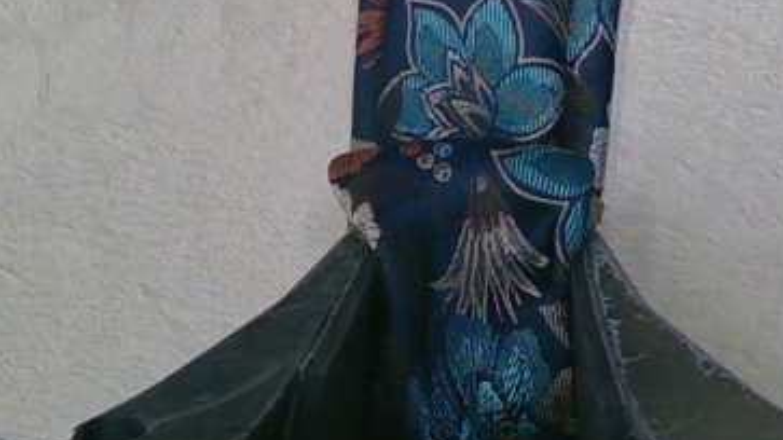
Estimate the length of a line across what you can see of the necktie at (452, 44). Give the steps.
Real size: about 4.3 cm
Opposite edges: (358, 32), (614, 67)
Size in pixels = sqrt((614 - 358)^2 + (67 - 32)^2) = 258 px
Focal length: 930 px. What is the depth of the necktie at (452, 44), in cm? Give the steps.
Depth = focal length * real size / size in pixels = 930 * 4.3 / 258 = 15.5 cm
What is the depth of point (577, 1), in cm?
15.7
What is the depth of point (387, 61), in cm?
15.0
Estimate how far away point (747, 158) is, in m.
0.156
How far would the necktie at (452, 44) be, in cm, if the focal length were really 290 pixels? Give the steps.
Depth = focal length * real size / size in pixels = 290 * 4.3 / 258 = 4.8 cm
